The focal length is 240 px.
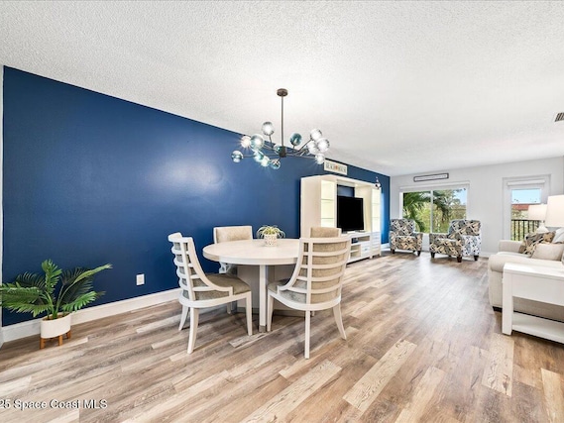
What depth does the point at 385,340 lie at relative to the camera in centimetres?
204

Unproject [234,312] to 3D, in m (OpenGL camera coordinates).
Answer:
(-0.52, -1.12, -2.67)

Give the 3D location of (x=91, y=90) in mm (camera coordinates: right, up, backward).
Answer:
(-1958, 1249, -2555)

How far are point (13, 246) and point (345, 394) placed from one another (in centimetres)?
293

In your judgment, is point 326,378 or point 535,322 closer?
point 326,378

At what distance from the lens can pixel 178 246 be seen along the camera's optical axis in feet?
6.46

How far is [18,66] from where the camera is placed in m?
2.18

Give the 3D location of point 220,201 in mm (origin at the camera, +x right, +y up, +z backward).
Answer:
(-879, 143, -3511)

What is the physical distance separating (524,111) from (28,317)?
18.5 feet

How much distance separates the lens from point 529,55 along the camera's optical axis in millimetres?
1789

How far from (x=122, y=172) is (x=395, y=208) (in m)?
7.17

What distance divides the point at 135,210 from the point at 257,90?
191 centimetres

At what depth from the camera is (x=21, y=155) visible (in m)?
2.21

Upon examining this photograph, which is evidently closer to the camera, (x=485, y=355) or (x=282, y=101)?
(x=485, y=355)

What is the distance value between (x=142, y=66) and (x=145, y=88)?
41 cm

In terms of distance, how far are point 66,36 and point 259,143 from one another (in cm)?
154

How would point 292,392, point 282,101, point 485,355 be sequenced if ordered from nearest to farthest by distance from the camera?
point 292,392
point 485,355
point 282,101

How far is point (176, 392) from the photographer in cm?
150

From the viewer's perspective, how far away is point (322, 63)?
1977mm

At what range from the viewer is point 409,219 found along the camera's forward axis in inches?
266

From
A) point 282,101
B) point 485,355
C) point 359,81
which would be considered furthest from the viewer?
point 282,101

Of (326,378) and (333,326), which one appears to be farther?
(333,326)

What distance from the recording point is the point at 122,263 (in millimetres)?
2717
